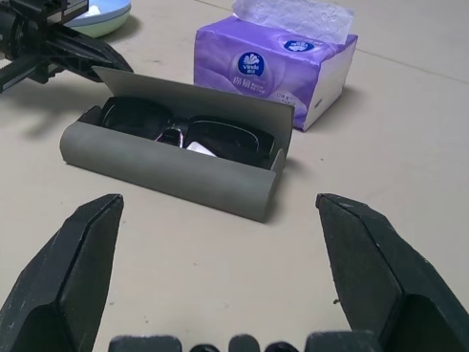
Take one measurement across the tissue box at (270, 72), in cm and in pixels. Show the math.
Physical span: about 14.5 cm
Opposite edges: (195, 61), (343, 84)
Span in pixels = sqrt((343 - 195)^2 + (84 - 61)^2) = 150 px
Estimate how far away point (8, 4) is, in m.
0.295
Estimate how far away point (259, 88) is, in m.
0.332
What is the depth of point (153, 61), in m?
0.450
